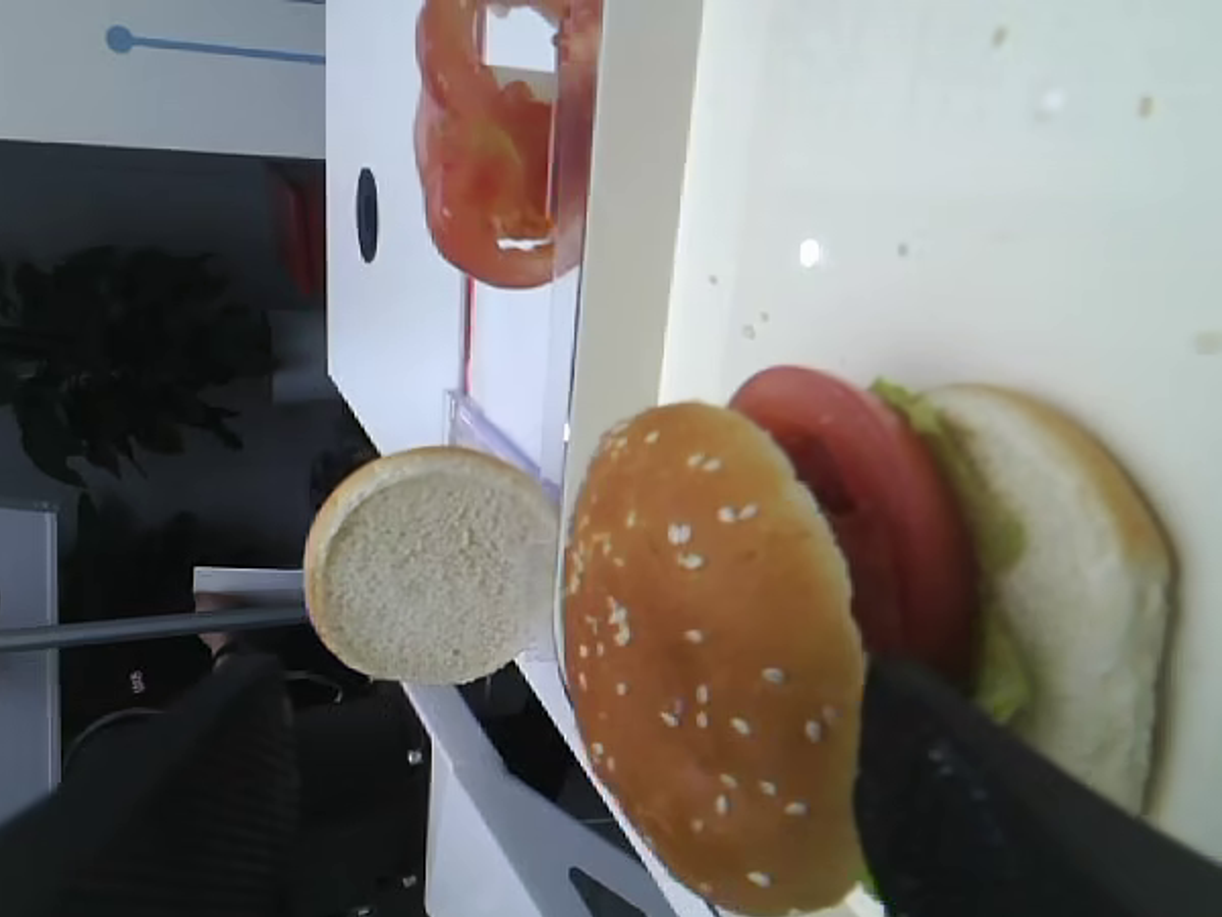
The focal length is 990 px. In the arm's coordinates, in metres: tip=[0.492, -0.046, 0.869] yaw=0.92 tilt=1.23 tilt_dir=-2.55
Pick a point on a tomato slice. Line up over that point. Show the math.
Tomato slice: at (856, 510)
Going straight down, the gripper lands at: (840, 700)
Gap right in the image: about -0.021 m
Gap up in the image: about 0.023 m
Image right, in the arm's axes = (cos(yaw), sin(yaw)) = (cos(0.92), sin(0.92)) = (0.606, 0.796)
Image up, in the arm's axes = (-sin(yaw), cos(yaw)) = (-0.796, 0.606)
Move = gap right * image right + gap up * image up = -0.021 * (0.606, 0.796) + 0.023 * (-0.796, 0.606) = (-0.031, -0.003) m
Goal = tip + move = (0.492, -0.046) + (-0.031, -0.003) = (0.461, -0.049) m
Length of the move = sqrt((-0.031)^2 + (-0.003)^2) = 0.031 m
Lined up to begin with (within 0.02 m)? 0.031 >= 0.02, so no
